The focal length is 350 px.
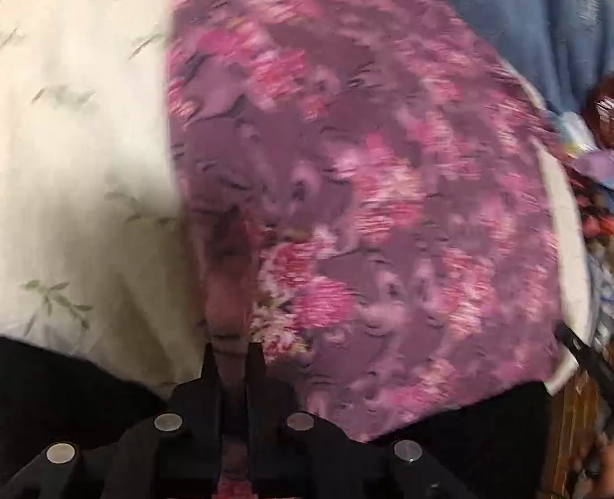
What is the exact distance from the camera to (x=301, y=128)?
145mm

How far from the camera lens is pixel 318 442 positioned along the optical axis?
64mm

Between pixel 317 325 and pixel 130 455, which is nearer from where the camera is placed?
pixel 130 455

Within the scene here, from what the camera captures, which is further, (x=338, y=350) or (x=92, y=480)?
(x=338, y=350)

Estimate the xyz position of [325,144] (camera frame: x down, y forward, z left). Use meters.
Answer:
(-0.046, 0.150, -0.009)

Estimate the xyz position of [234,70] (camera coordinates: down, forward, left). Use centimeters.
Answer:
(-7.7, 13.4, 2.8)

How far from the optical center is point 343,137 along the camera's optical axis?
0.157 metres

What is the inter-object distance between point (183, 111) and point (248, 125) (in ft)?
0.086

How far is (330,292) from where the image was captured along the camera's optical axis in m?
0.136

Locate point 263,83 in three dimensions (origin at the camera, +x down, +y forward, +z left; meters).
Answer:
(-0.072, 0.140, 0.016)

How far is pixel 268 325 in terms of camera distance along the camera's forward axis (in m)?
0.121

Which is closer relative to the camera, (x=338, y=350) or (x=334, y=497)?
(x=334, y=497)

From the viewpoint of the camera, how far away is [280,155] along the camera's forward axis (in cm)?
13.7

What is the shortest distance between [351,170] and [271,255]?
0.191 feet

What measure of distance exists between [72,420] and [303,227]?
110 millimetres

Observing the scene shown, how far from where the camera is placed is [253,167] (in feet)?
0.424

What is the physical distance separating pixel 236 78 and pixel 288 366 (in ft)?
0.386

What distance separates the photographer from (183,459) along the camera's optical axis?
0.190 ft

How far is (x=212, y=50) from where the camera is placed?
132 millimetres

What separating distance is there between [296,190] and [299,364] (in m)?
0.067
